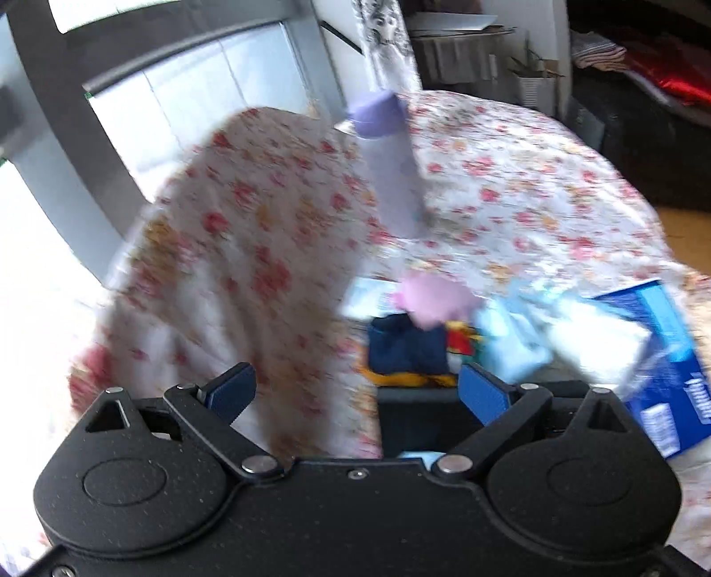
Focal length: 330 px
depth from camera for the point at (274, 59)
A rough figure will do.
107 centimeters.
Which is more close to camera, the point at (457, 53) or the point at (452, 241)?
The point at (452, 241).
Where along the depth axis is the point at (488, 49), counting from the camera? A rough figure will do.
67 centimeters.
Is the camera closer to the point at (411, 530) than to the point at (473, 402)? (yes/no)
Yes.
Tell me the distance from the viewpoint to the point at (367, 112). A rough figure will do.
30 centimeters.
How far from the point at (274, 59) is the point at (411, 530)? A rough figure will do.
146 centimeters.
